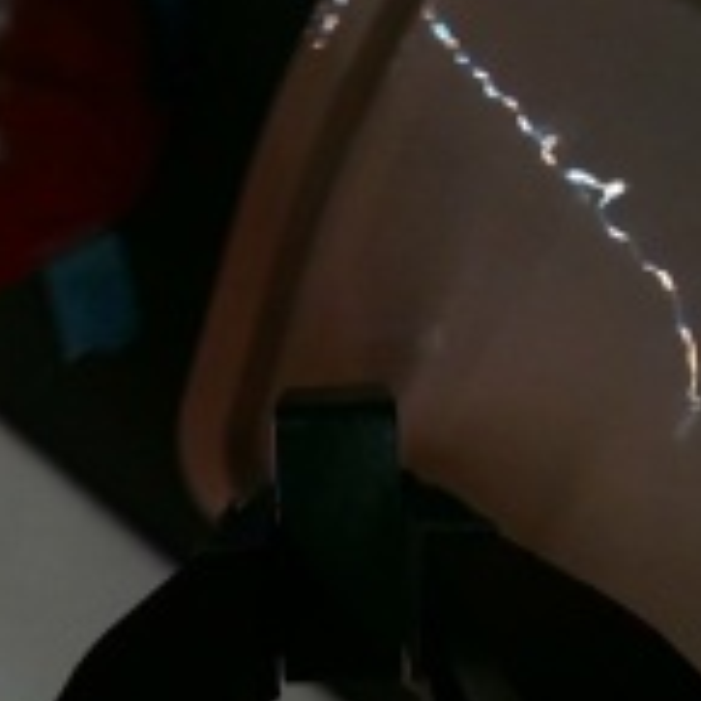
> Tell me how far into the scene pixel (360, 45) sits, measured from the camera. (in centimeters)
17.6 cm
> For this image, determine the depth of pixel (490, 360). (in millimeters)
185 mm
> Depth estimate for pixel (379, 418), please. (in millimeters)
118 mm
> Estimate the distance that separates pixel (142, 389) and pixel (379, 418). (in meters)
0.099 m
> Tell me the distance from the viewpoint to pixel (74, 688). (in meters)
0.079 m
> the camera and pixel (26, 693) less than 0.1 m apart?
Nope
